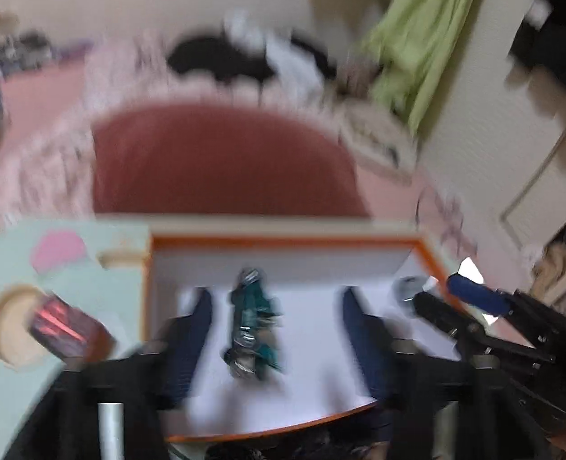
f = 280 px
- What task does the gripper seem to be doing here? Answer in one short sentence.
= It seems to be reaching for a small dark green object in a shallow white tray.
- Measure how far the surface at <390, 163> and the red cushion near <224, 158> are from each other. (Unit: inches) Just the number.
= 25.8
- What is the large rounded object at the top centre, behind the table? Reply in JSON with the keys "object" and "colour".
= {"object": "cushion", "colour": "dull red"}
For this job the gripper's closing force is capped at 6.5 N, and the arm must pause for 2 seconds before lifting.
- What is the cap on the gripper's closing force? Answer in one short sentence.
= The closing force is capped at 6.5 N.
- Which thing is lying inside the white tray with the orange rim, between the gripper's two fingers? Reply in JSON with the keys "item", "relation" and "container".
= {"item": "small dark green object", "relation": "in", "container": "white tray with an orange rim"}
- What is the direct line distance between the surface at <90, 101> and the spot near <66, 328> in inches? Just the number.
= 23.7
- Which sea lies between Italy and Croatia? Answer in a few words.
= The Adriatic Sea
